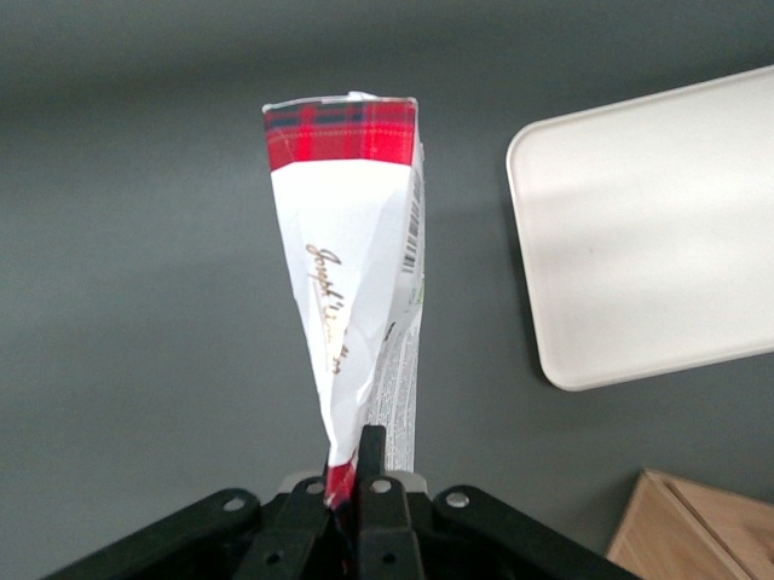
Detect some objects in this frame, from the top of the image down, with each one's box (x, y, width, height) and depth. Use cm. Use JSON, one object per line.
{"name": "white rectangular tray", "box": [507, 66, 267, 324], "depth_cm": 44.6}
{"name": "wooden box", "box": [608, 471, 166, 109], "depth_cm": 44.1}

